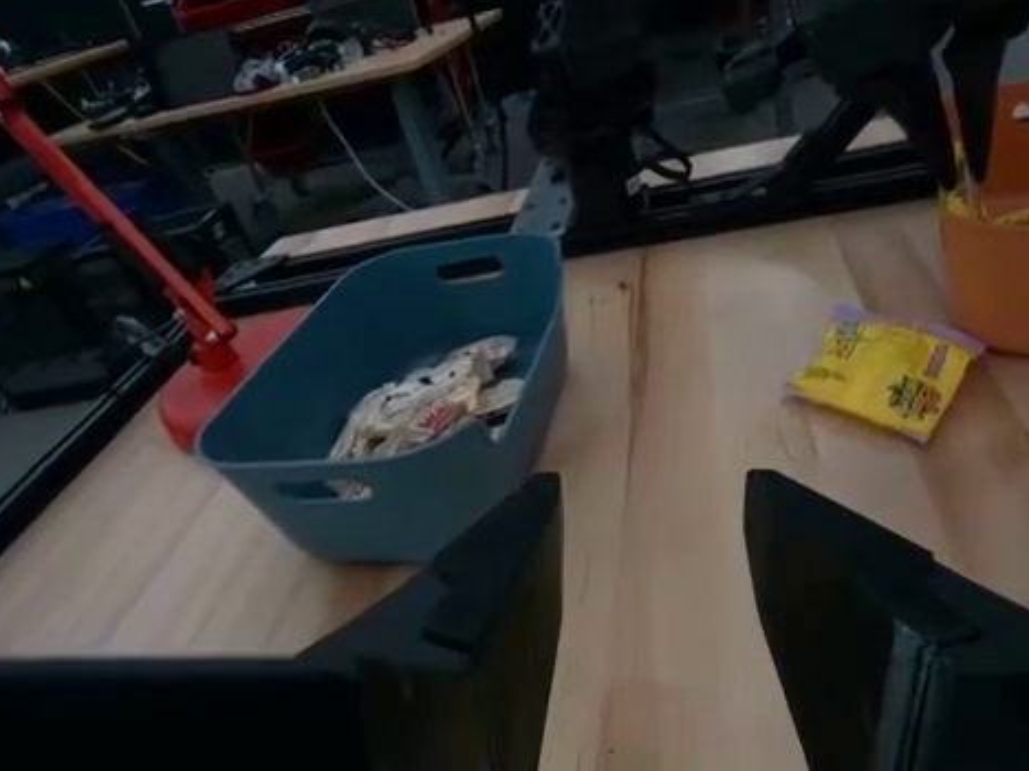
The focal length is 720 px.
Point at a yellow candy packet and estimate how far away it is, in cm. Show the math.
Location: (886, 373)
Edges: (825, 345), (955, 392)
Apparent size = √((955 − 825)² + (392 − 345)²) = 138 px
Physical size ≈ 6.8 cm
Distance from the camera = focal length × physical size / apparent size = 720 × 6.8 / 138 = 35.5 cm
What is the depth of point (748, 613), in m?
0.28
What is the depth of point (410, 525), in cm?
31.2
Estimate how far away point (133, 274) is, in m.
2.24
